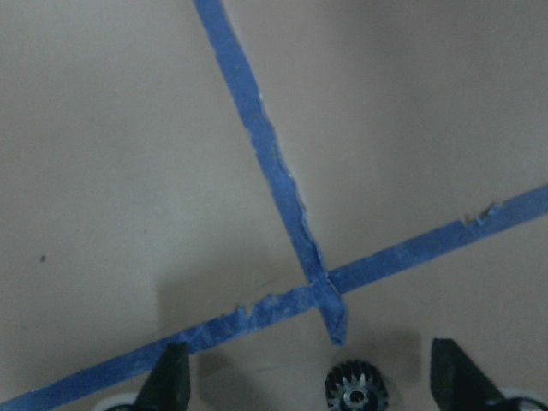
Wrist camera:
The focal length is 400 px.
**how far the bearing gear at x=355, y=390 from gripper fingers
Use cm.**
About 2.4cm.

